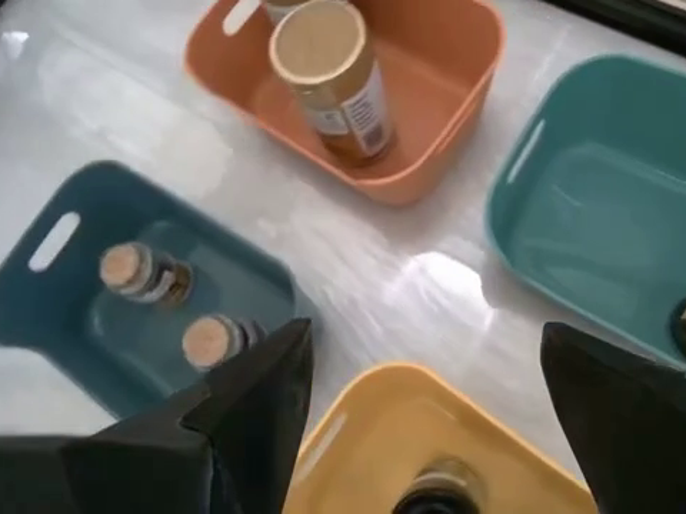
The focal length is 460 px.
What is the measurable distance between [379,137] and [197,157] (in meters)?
0.175

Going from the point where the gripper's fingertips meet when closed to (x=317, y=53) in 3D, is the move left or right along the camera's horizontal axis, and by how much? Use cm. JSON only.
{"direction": "left", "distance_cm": 3.5}

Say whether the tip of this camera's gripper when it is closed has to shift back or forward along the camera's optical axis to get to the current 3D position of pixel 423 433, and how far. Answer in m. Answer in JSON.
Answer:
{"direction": "forward", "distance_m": 0.196}

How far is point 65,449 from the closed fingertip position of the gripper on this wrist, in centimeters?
8.3

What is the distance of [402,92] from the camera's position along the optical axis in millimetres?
379

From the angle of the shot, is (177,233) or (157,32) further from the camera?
(157,32)

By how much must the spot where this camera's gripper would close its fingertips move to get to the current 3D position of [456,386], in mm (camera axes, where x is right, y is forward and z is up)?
(57, 203, -69)

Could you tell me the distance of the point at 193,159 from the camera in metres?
0.423

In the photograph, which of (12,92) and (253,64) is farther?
(12,92)

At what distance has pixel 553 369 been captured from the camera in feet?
0.310

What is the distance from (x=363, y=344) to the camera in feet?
1.102

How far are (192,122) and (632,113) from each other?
1.177 feet

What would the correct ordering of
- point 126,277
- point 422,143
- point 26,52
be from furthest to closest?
point 26,52 > point 422,143 > point 126,277

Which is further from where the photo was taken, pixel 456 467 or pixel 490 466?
pixel 490 466

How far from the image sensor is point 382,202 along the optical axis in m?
0.338

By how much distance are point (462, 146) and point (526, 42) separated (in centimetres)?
11.5

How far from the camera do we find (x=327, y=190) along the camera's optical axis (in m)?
0.379

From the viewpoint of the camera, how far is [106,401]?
12.47 inches

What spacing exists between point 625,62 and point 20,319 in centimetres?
43.0

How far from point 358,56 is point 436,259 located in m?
0.150

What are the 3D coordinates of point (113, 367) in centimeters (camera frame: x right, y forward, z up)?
(-17.3, 36.7, -8.4)

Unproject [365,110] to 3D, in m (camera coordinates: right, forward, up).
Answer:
(0.015, 0.302, 0.095)

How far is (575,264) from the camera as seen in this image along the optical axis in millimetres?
306

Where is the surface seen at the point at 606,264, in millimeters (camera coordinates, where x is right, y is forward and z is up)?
(180, 300, -5)

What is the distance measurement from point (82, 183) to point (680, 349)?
1.369 feet

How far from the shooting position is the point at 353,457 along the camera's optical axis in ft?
1.002

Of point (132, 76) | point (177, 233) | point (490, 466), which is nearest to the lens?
point (490, 466)
